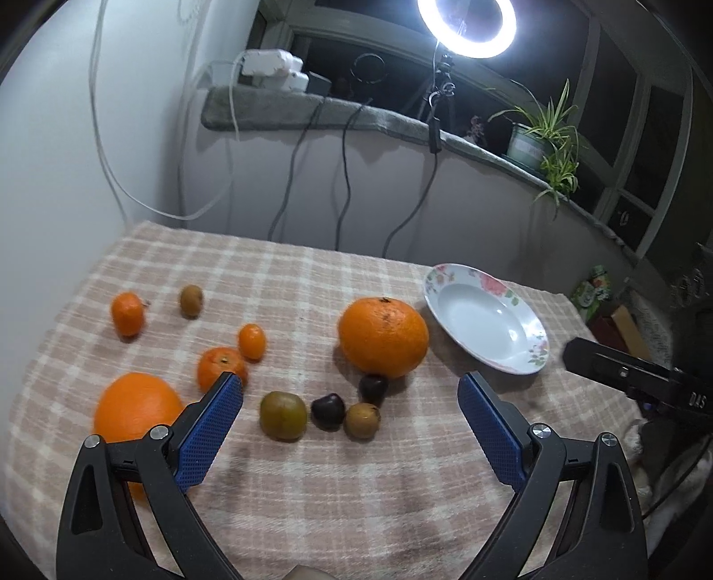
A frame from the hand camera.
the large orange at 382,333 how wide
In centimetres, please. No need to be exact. 7 cm
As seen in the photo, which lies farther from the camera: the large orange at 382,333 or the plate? the plate
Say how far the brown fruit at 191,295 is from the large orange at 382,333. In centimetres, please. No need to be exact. 16 cm
